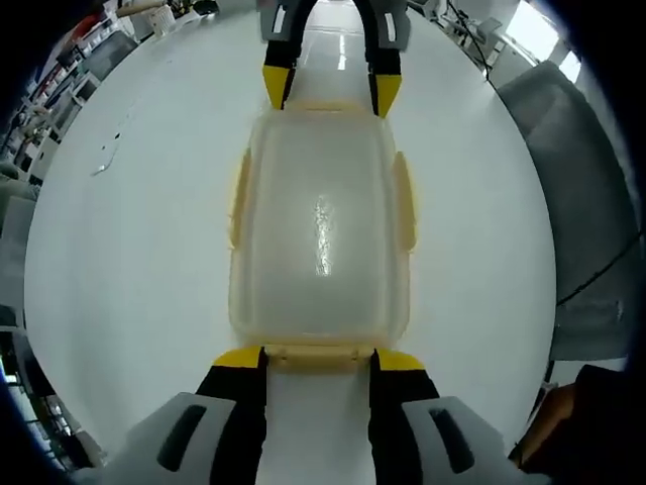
Operator: Let me know the depth of the point at [203, 105]. Answer in a sentence.
Robot: The image puts the point at [203, 105] at a depth of 6.8in.
Operator: Compute the depth of the point at [179, 309] in camera coordinates. Tell me briefly.
Robot: The camera is separated from the point at [179, 309] by 5.2in.
Operator: In terms of distance to the camera, which is greater: the point at [318, 100] or the point at [391, 94]? Answer in a sentence.
Robot: Comparing the point at [391, 94] and the point at [318, 100], the more distant object is the point at [318, 100].
